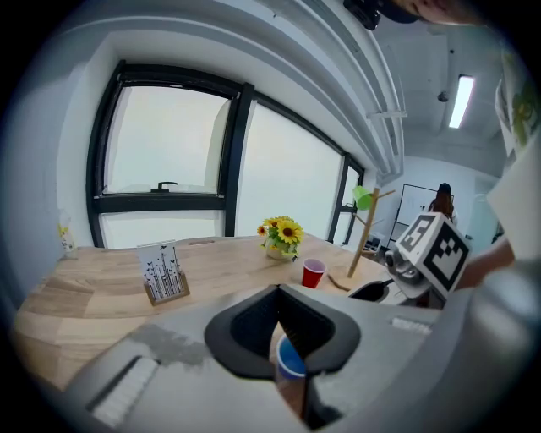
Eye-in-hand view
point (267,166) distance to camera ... 41.5 inches
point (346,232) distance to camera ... 98.4 inches
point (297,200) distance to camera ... 54.4 inches
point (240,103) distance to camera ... 26.6 inches
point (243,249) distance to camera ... 21.9 inches
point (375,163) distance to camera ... 73.9 inches
